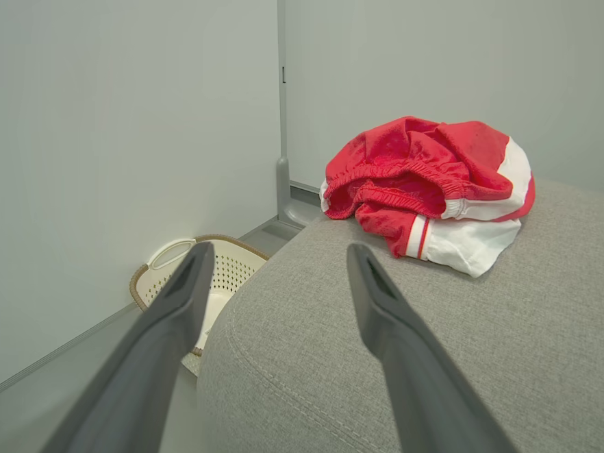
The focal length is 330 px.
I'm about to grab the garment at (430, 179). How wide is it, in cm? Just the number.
21.0
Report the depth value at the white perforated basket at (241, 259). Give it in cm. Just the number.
72.4
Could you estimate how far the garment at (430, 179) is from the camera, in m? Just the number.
0.307
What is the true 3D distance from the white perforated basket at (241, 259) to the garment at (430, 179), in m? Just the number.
0.478
